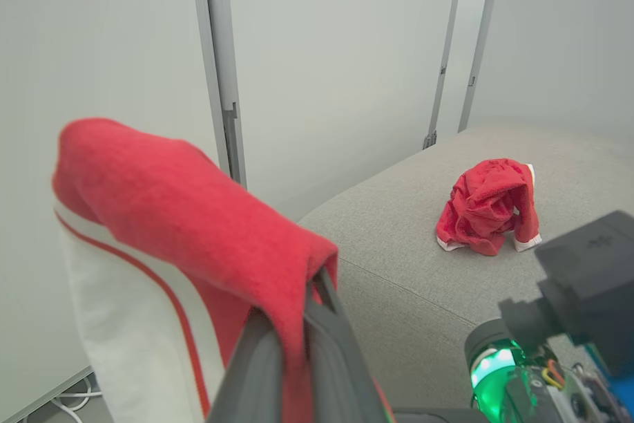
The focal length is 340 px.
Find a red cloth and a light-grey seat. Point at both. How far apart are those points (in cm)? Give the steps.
Red cloth: pixel (493, 189), depth ~ 42.6 cm
Light-grey seat: pixel (419, 291), depth ~ 44.9 cm
Gap in the image plane ~ 15.9 cm
Depth gap = 44.9 - 42.6 = 2.3 cm
Distance = sqrt(gap in the image plane**2 + depth gap**2) = sqrt(15.9**2 + 2.3**2) = 16.1 cm
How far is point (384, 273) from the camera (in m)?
0.482
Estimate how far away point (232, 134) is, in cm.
75.4
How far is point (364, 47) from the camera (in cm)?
96.9
